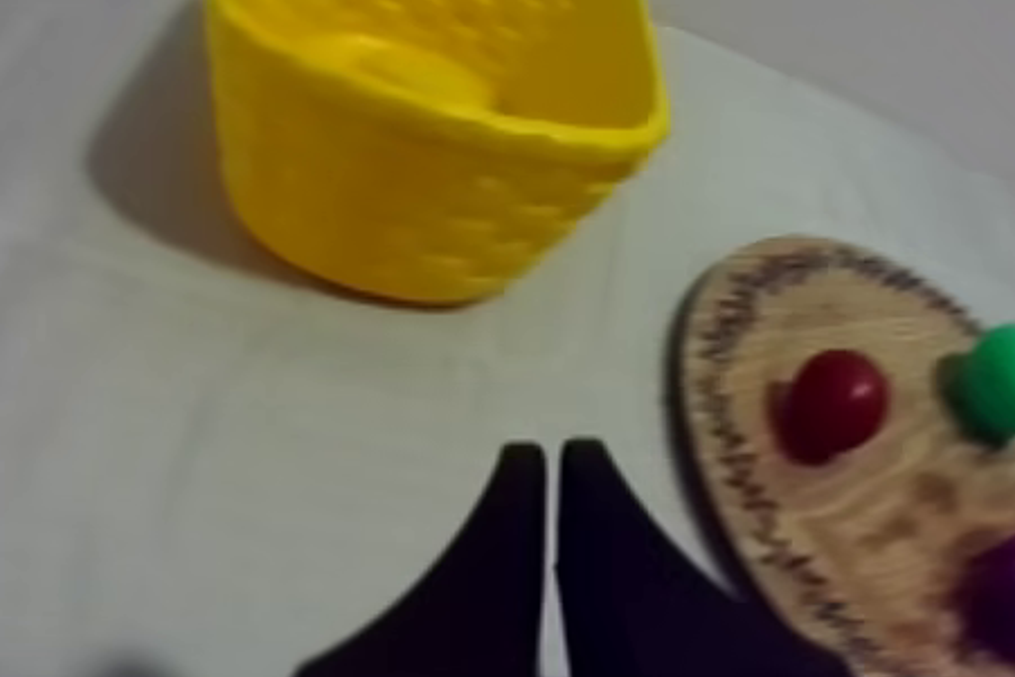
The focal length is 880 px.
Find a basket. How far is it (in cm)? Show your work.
Pixel: (394, 210)
Edges: (212, 94), (665, 94)
Apparent size = 665 − 212 = 453 px
Actual size ≈ 18.4 cm
Depth = focal length × actual size / apparent size = 880 × 18.4 / 453 = 35.7 cm
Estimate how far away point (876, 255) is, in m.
0.544
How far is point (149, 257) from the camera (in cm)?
34.6
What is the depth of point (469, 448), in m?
0.345
